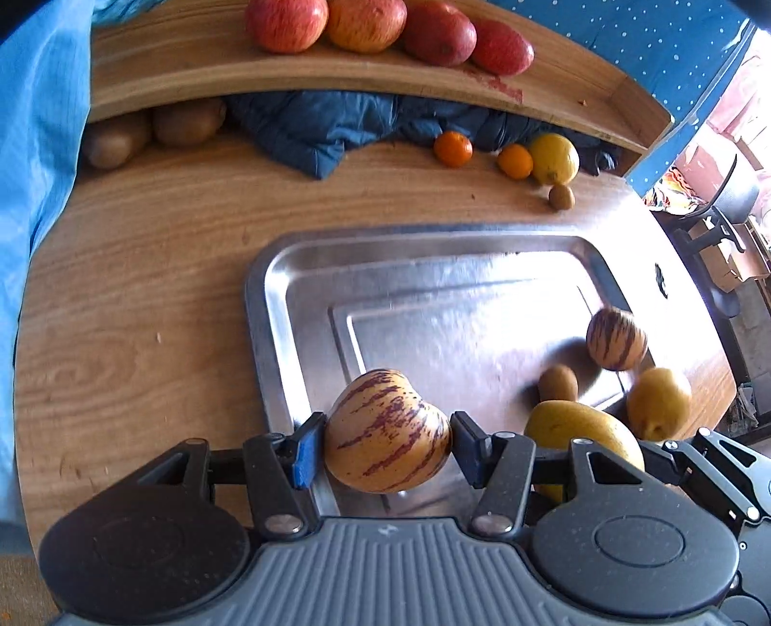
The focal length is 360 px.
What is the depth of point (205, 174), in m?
0.215
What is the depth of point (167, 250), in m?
0.184
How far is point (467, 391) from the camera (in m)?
0.202
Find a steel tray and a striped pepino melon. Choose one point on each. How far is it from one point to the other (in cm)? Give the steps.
Steel tray: at (270, 299), depth: about 17.8 cm
Striped pepino melon: at (388, 431), depth: about 12.2 cm
Difference across the image: about 8.0 cm
Depth difference = 17.8 - 12.2 = 5.6 cm
Straight-line distance = sqrt(difference across the image^2 + depth difference^2) = sqrt(8.0^2 + 5.6^2) = 9.8 cm
